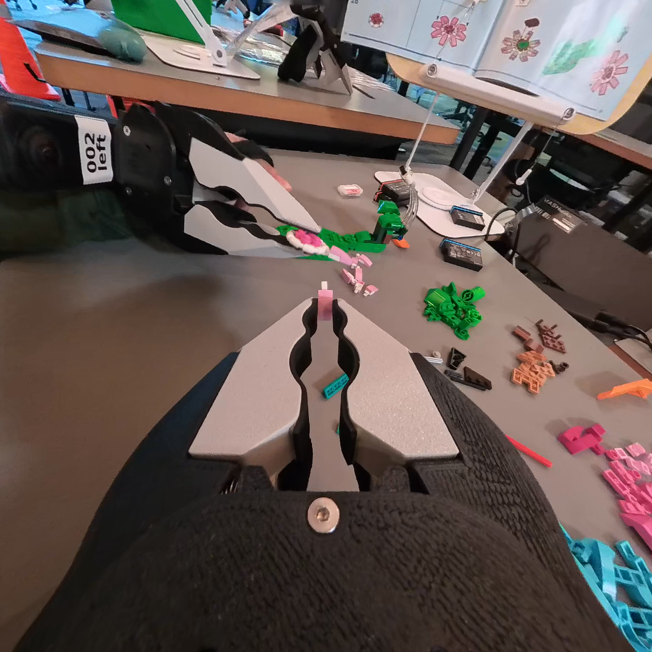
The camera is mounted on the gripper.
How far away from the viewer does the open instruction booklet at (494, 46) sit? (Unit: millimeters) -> Looks like 348mm.
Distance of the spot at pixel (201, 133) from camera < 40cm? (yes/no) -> Yes
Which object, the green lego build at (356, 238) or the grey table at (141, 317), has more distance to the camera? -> Looks like the green lego build.
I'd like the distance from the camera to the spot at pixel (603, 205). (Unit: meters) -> Maybe 2.006m.
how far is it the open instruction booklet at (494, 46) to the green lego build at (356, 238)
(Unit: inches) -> Around 11.9in.
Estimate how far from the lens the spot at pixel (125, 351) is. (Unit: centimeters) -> That's 20.1cm.
